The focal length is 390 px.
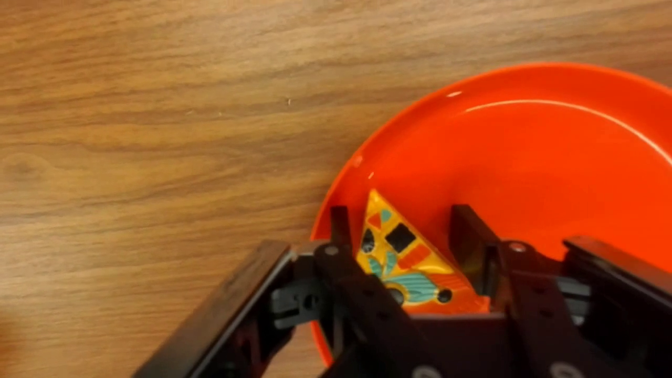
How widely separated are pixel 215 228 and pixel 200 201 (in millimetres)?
15

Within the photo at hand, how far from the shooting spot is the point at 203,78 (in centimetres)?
17.9

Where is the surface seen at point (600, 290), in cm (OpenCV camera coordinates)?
(7.5, 2.8, 11.0)

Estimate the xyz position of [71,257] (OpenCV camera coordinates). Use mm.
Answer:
(-140, 35, 202)

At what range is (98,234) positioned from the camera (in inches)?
7.83

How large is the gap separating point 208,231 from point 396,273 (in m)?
0.096

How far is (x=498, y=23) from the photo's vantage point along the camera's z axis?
16.3 centimetres

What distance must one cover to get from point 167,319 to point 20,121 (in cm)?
12.4

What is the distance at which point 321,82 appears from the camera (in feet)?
0.573

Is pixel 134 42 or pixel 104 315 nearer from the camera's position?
pixel 134 42

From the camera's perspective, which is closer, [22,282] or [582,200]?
[582,200]

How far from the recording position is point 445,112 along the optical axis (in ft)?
0.551

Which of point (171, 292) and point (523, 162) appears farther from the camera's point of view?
point (171, 292)

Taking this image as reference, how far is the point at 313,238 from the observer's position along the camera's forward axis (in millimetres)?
175

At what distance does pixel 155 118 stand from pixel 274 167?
0.062 metres

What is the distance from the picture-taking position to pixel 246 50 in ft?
0.575

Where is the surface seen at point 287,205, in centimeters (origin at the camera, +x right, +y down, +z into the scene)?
(-2.4, 0.7, 18.7)

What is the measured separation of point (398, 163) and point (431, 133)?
19 millimetres

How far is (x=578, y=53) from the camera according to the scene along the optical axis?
0.532 ft

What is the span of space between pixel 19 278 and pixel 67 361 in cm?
5.3

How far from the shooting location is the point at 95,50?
182mm
